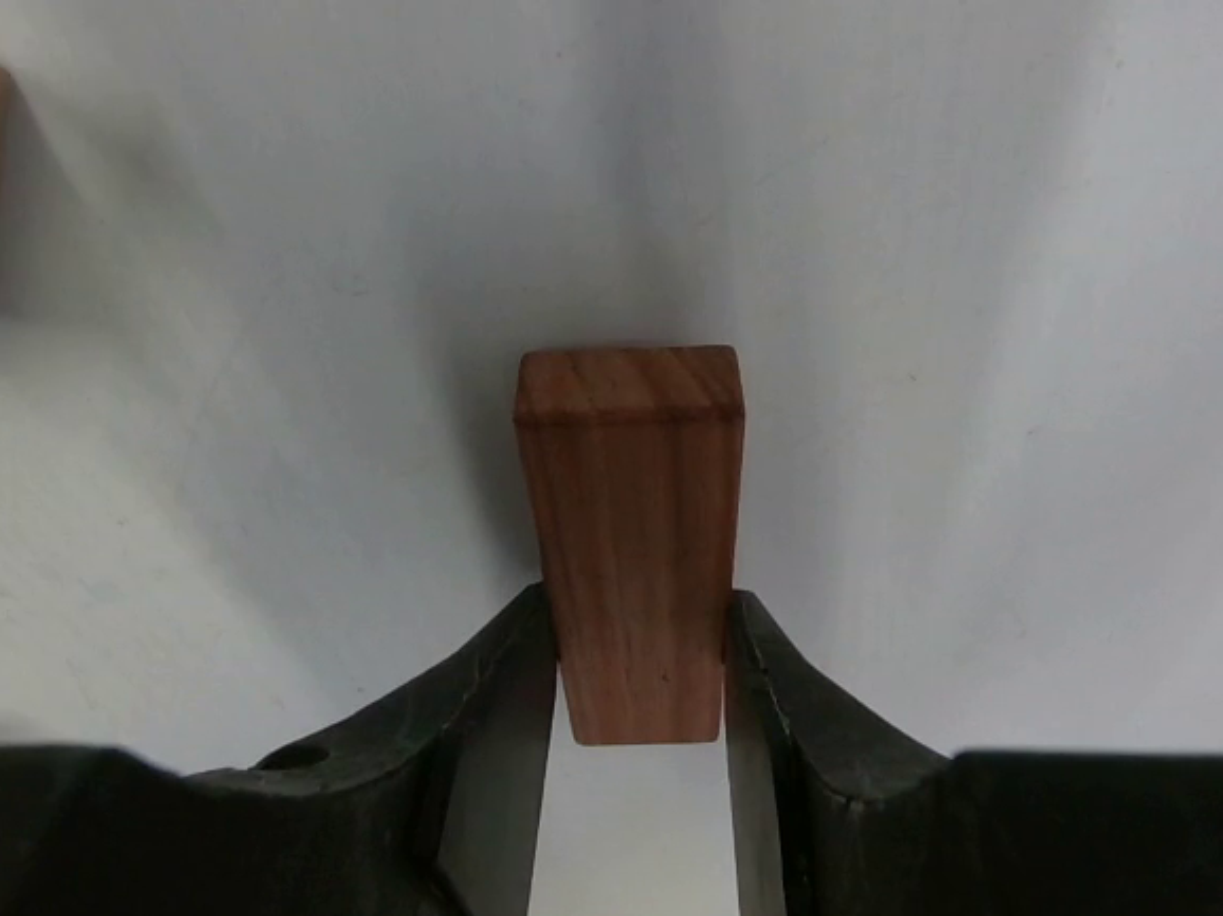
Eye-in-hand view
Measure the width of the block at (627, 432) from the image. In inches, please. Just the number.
1.1

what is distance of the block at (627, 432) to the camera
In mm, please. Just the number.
104

